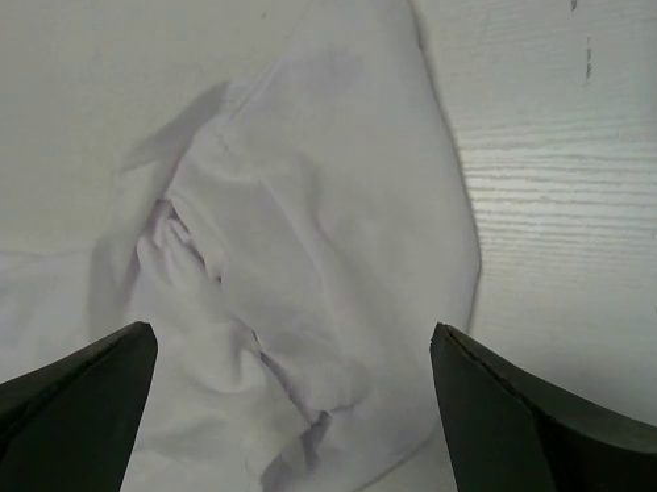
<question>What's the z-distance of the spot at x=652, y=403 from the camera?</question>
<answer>Roughly 217 mm from the viewpoint.</answer>
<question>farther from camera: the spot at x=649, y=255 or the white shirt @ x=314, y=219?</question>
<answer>The white shirt @ x=314, y=219 is more distant.</answer>
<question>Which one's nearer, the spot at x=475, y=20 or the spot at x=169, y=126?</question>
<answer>The spot at x=475, y=20 is the nearer one.</answer>
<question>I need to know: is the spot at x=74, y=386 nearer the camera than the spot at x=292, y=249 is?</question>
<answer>yes</answer>
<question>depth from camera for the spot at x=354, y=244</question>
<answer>279 mm or so.</answer>
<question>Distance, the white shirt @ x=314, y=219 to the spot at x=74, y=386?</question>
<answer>Approximately 202 mm.</answer>
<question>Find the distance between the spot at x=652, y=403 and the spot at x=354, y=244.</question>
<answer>I'd say 154 mm.</answer>
